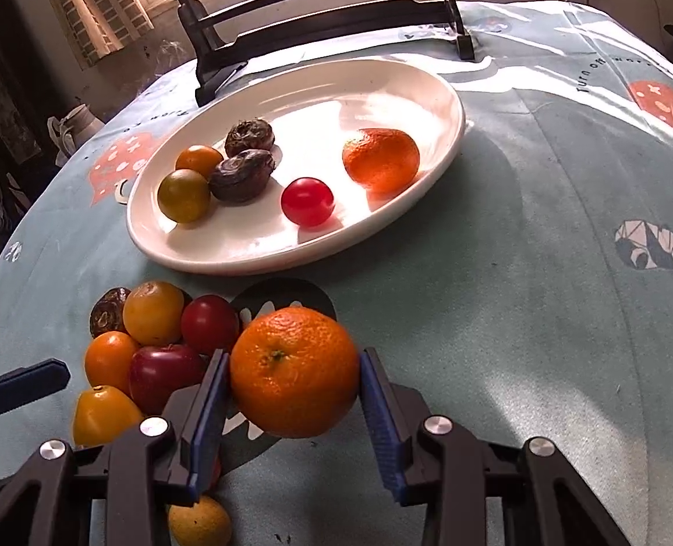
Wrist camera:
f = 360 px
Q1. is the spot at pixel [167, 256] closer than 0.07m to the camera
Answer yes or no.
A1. no

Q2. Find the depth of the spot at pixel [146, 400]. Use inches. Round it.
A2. 6in

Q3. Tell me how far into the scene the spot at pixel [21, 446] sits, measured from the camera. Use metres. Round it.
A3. 0.16m

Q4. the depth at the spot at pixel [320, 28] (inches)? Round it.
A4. 15in

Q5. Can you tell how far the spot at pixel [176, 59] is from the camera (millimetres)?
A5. 909mm

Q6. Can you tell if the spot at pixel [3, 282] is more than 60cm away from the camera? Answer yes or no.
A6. no

